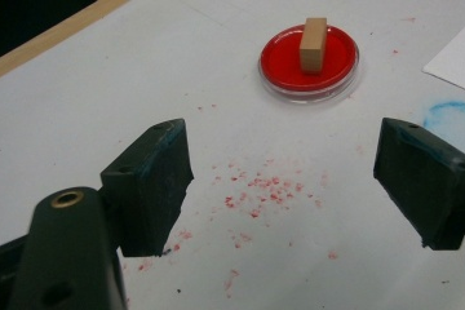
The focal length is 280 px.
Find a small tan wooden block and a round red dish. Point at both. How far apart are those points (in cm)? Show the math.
Small tan wooden block: pixel (315, 32), depth: about 19.8 cm
Round red dish: pixel (279, 61), depth: about 22.6 cm
Difference in the image plane: about 2.7 cm
Depth difference = 22.6 - 19.8 = 2.8 cm
Total distance = sqrt(difference in the image plane^2 + depth difference^2) = sqrt(2.7^2 + 2.8^2) = 3.9 cm
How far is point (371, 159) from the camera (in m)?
0.18
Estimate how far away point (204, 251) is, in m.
0.17
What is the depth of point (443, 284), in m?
0.14
